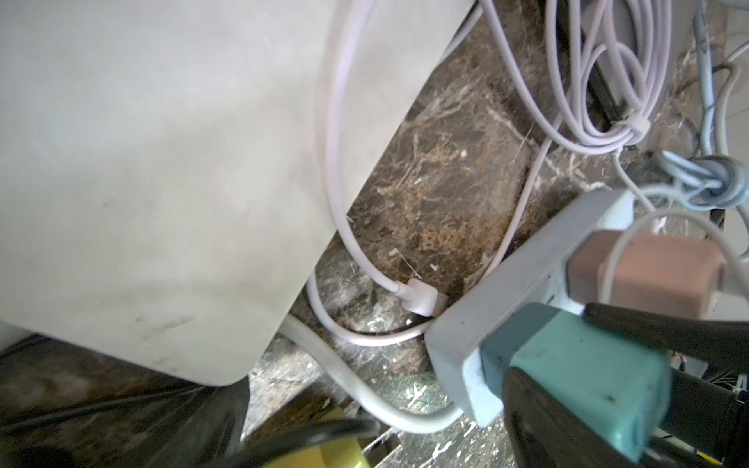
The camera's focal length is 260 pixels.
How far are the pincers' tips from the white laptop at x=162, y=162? 9.0 centimeters
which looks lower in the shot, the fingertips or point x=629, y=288 the fingertips
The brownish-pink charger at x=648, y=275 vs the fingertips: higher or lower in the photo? higher
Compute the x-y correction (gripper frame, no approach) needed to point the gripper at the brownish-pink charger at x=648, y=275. 11.3 centimeters right, 2.6 centimeters up
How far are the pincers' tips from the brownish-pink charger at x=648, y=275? 11.9 centimeters
